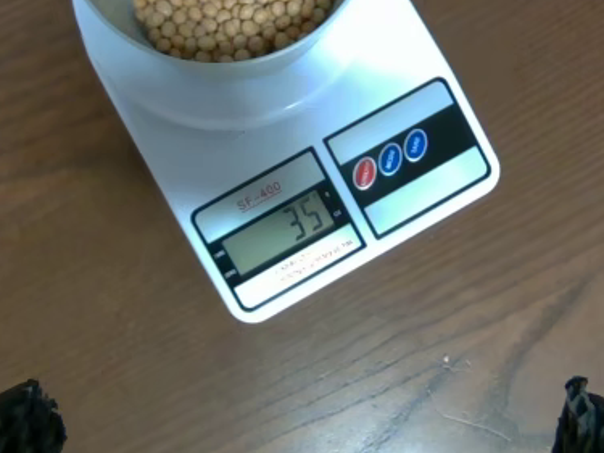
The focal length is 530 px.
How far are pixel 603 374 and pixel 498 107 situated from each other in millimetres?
149

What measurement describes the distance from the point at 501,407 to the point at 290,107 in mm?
182

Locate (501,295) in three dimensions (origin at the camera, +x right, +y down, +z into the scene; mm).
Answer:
(103, 36, 266)

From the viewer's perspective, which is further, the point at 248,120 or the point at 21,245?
the point at 21,245

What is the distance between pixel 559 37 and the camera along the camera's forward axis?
0.280 m

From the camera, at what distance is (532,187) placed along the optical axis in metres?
0.272

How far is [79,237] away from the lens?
0.268 metres

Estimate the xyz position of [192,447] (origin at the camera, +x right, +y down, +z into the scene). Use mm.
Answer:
(-54, 110, 258)

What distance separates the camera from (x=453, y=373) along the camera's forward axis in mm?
262

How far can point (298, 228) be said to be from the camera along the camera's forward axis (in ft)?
0.826

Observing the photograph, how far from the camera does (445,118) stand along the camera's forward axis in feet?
0.837

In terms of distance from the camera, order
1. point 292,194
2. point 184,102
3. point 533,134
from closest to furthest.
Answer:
point 184,102 < point 292,194 < point 533,134

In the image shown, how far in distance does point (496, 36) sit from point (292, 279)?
0.559 ft

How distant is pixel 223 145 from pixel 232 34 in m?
0.051

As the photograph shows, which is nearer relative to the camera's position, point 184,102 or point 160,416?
point 184,102

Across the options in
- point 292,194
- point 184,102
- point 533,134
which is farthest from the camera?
point 533,134

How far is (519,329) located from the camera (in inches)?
10.41

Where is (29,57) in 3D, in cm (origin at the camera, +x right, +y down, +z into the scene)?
(-14.2, -8.8, 27.7)

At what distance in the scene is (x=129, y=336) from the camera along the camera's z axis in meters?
0.263

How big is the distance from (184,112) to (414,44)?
0.116 metres

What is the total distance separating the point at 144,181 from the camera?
271 millimetres

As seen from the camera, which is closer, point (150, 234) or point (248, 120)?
point (248, 120)

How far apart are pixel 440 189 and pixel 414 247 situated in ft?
0.109
